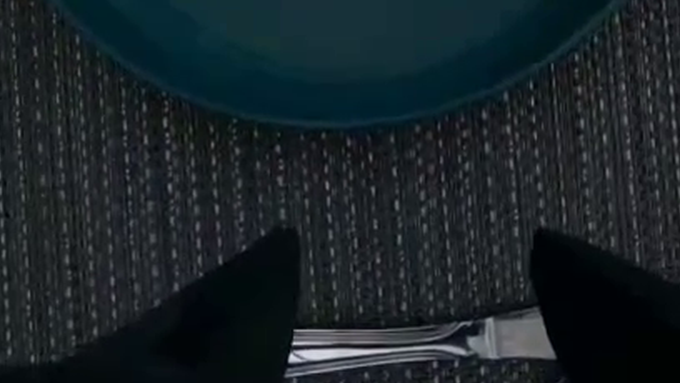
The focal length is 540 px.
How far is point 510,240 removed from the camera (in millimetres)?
163

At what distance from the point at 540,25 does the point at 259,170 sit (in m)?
0.095

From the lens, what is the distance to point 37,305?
0.561ft

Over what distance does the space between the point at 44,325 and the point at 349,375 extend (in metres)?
0.094

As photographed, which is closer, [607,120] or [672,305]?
[672,305]

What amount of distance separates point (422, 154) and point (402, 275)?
3.7 centimetres

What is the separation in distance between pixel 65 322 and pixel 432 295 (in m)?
0.112

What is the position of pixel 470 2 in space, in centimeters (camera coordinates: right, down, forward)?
(4.0, -5.8, 16.0)

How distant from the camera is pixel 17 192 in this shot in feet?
0.563

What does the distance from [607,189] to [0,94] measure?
19.0 centimetres

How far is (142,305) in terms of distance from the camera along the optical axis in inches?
6.70

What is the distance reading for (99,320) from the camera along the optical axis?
170 mm

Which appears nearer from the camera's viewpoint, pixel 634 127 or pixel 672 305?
pixel 672 305

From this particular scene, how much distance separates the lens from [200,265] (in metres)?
0.169

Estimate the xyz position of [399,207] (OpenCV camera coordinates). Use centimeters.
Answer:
(1.8, 0.5, 16.5)

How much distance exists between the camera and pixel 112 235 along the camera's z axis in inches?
6.70

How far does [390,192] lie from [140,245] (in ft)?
0.257

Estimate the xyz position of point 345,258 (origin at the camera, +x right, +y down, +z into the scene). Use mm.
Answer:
(2, 20, 166)

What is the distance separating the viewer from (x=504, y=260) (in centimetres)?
16.3

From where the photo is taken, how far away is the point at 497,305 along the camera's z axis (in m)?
0.163
